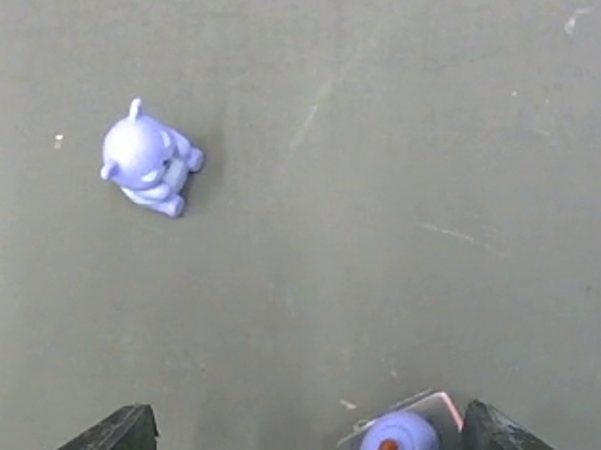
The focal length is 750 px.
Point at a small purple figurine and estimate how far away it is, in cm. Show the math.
Pixel: (151, 159)
Endpoints: (111, 130), (182, 188)
Size in the image = √((182 - 111)² + (188 - 130)²) = 92 px
Real size ≈ 2.3 cm
Depth = focal length · real size / size in the image = 750 · 2.3 / 92 = 18.7 cm
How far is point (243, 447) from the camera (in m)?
0.184
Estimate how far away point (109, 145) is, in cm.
17.5
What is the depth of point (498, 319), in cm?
17.6
